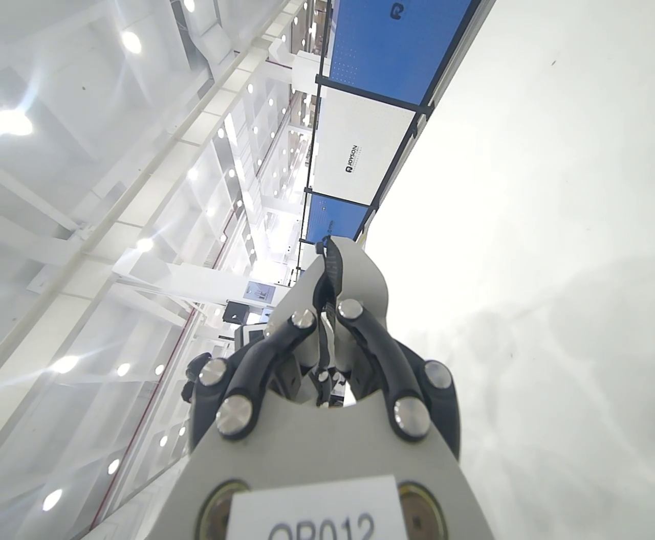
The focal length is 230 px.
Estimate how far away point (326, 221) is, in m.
3.77
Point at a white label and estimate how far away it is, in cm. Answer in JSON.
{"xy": [362, 509], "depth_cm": 4.7}
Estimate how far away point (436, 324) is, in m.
0.26
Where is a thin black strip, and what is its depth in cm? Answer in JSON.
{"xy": [324, 81], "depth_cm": 214.6}
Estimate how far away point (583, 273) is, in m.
0.13
